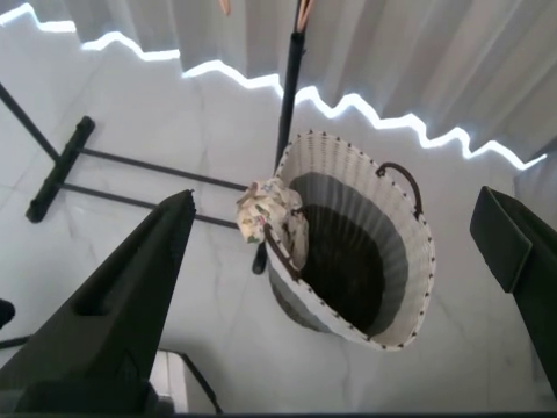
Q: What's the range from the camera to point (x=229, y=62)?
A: Its depth is about 1.501 meters.
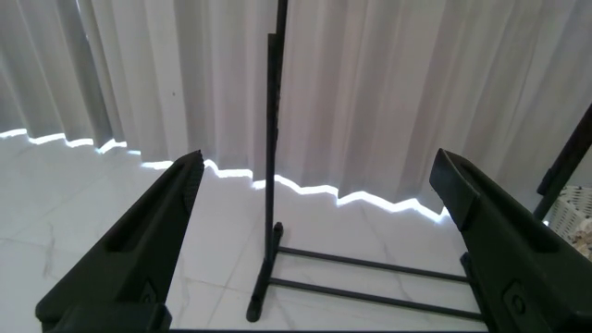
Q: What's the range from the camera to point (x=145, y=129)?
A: Its depth is about 1.525 meters.
